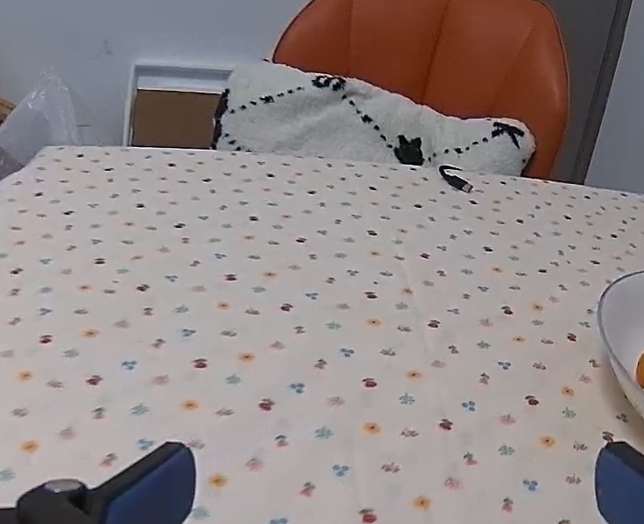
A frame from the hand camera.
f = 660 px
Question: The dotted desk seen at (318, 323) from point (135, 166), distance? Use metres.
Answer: ~0.270 metres.

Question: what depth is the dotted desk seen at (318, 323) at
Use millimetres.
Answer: ~381 millimetres.

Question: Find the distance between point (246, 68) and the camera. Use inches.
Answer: ~39.0 inches.

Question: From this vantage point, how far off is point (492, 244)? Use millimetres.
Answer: ~495 millimetres.

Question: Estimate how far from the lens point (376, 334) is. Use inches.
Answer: ~14.8 inches.

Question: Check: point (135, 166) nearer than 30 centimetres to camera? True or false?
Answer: False.

